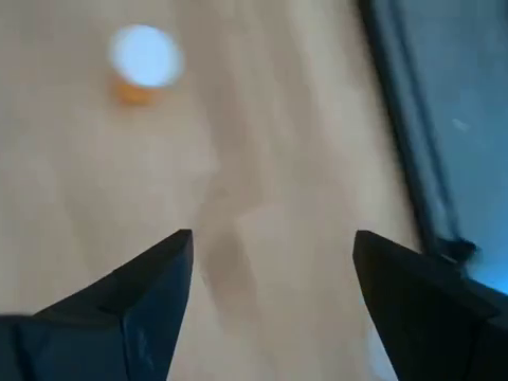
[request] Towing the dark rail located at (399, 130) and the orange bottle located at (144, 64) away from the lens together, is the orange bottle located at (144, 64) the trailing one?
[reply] yes
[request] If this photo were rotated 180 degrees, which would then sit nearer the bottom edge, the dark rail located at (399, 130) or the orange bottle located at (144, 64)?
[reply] the orange bottle
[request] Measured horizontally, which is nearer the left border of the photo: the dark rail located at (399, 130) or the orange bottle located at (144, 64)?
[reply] the orange bottle
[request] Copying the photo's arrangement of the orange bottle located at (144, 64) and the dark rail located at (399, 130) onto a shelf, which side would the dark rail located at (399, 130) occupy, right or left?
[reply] right
